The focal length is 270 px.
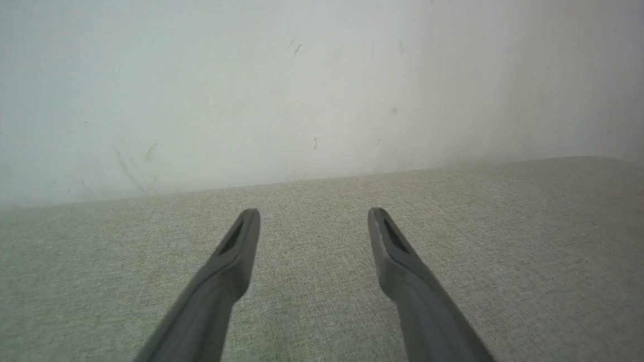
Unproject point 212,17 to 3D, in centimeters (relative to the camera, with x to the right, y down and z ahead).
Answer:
(-12.6, -18.8, 30.9)

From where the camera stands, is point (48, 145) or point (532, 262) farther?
point (48, 145)

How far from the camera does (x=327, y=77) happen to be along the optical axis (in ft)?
1.241

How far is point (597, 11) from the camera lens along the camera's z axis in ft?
1.409

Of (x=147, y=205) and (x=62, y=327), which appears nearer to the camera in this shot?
(x=62, y=327)

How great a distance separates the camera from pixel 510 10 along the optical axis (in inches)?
15.48

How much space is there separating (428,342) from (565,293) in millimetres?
164

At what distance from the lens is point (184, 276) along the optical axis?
172 mm

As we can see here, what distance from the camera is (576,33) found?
44.1cm

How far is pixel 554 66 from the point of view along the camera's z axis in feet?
1.526

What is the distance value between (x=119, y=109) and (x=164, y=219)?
0.651 ft

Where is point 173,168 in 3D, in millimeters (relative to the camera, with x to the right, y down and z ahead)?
(-214, -18, 394)

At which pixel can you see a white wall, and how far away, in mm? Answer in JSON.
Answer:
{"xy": [248, 95], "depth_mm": 364}

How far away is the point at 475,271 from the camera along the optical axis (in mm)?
177

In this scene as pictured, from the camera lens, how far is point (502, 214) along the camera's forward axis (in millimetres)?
236

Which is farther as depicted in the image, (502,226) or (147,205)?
(147,205)

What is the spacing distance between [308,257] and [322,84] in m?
0.270

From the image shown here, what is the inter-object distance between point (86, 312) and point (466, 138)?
0.547 m
